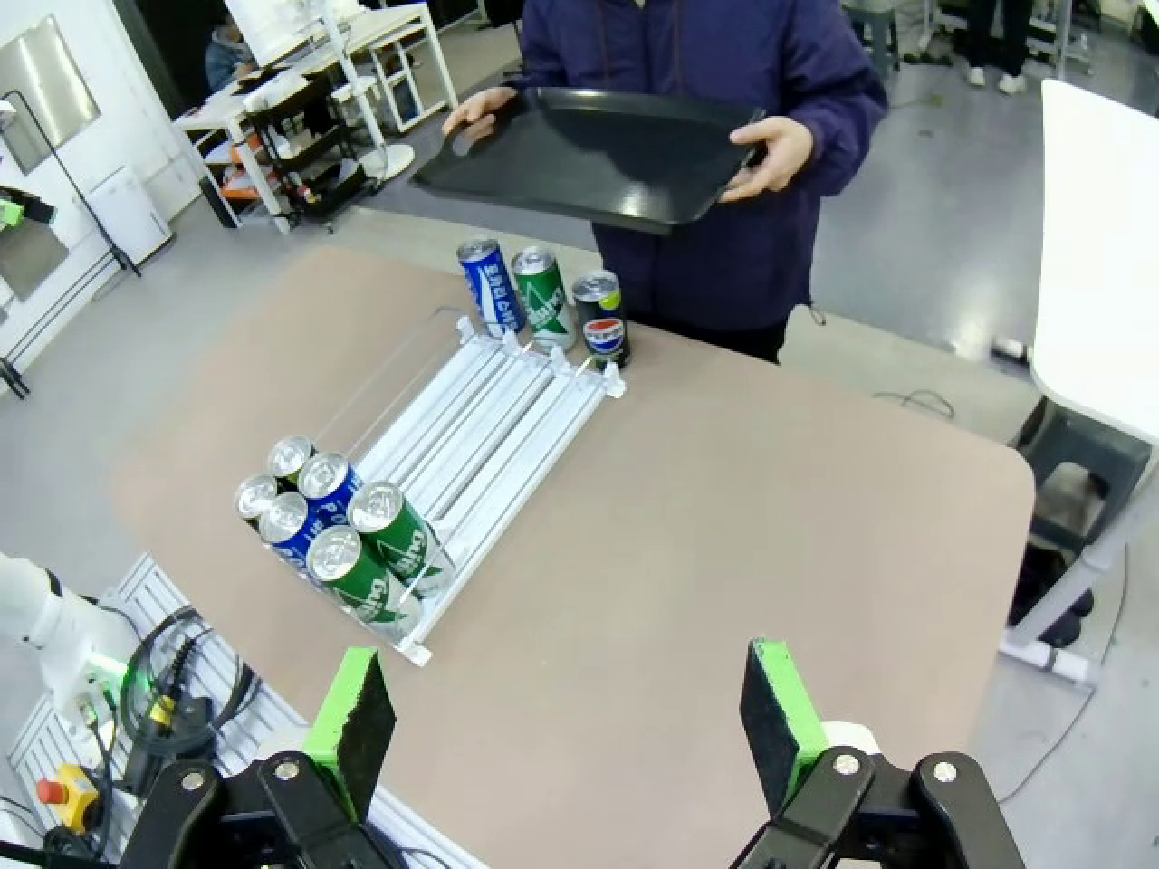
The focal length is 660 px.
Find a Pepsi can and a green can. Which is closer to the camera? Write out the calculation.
Pepsi can: pixel (598, 294), depth ≈ 68.6 cm
Green can: pixel (381, 511), depth ≈ 53.4 cm
Depths: 53.4 < 68.6
Closer to the camera: green can
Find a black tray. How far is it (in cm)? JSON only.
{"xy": [634, 162], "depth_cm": 62.3}
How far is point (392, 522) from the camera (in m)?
0.527
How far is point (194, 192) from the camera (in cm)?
361.0
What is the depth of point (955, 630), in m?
0.510
